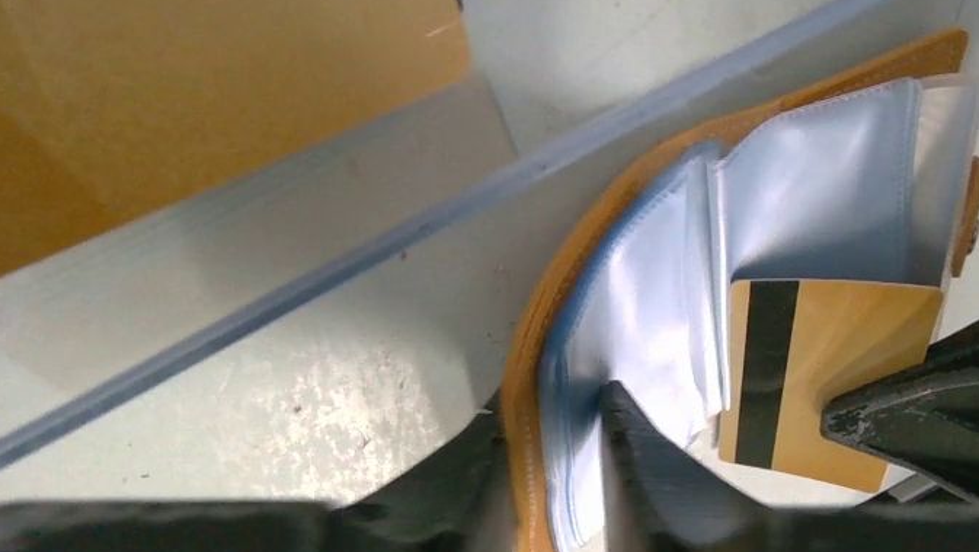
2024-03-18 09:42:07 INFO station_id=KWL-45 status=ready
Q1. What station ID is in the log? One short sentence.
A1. The station ID is KWL-45.

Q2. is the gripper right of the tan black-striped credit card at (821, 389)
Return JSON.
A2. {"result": false}

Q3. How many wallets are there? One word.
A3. One

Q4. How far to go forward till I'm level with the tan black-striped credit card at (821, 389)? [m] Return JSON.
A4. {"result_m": 0.022}

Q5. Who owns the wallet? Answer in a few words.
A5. Can't tell from the photo.

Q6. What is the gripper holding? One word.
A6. Card

